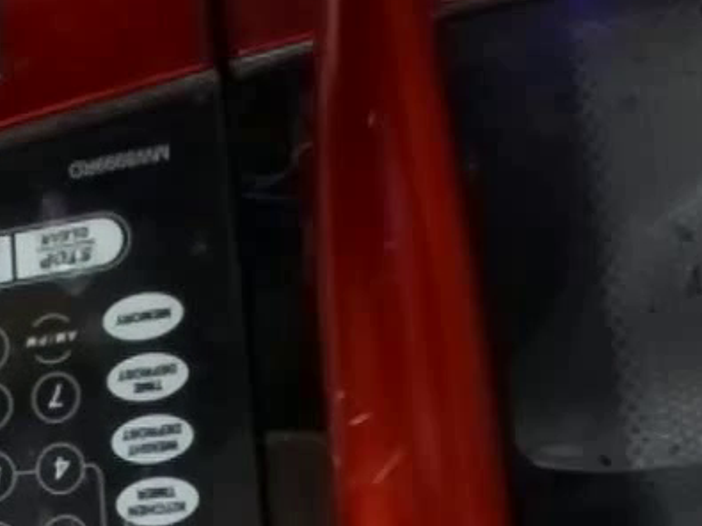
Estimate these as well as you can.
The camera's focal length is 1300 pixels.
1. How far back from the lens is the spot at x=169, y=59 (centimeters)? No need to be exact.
The camera is 28 cm from the spot at x=169, y=59.
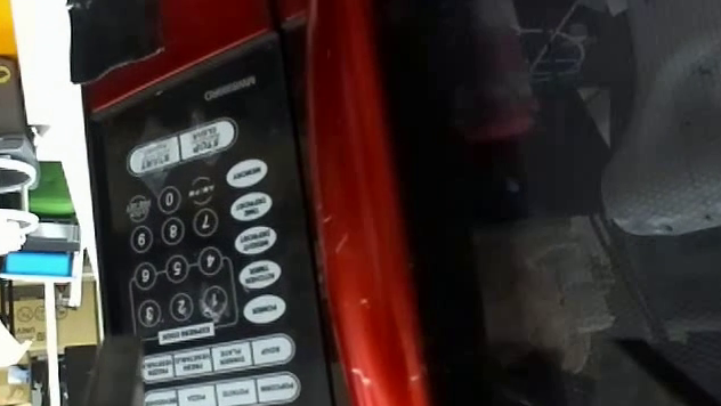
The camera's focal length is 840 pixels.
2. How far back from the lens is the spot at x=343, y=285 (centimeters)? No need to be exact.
The camera is 26 cm from the spot at x=343, y=285.
